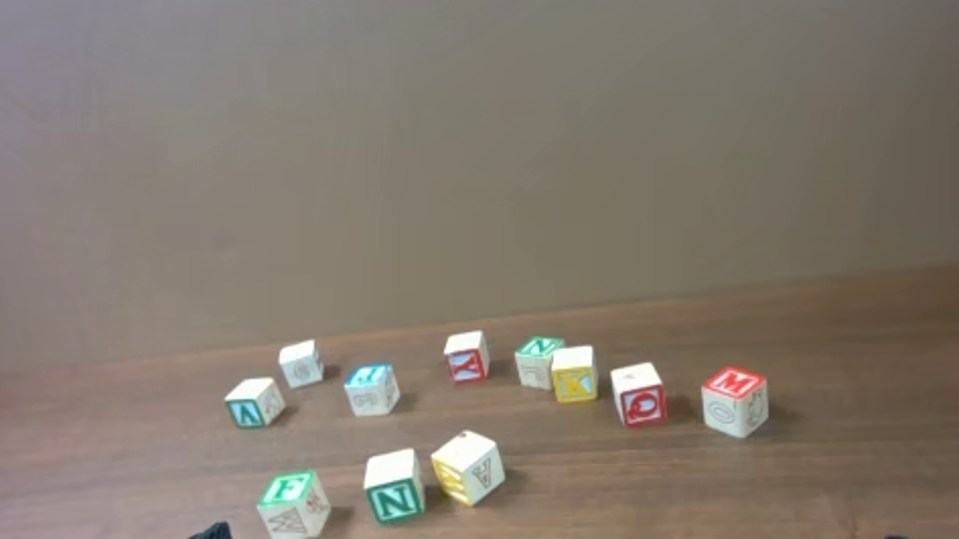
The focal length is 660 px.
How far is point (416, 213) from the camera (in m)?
0.625
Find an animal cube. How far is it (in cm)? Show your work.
Position in the image: (467, 458)
Edges: (442, 487), (497, 446)
Size in pixels = √((497 − 442)² + (487 − 446)²) = 69 px
Physical size ≈ 4.3 cm
Depth = focal length × physical size ÷ size in pixels = 660 × 4.3 ÷ 69 = 41.1 cm
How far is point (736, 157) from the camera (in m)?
0.564
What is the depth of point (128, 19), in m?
0.576
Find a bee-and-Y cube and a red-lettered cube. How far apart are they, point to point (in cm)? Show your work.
Bee-and-Y cube: at (256, 402), depth ≈ 53.5 cm
Red-lettered cube: at (637, 386), depth ≈ 44.0 cm
Offset across the image ≈ 29.9 cm
Depth offset = 53.5 − 44.0 = 9.5 cm
Total distance = √(offset across the image² + depth offset²) = √(29.9² + 9.5²) = 31.4 cm
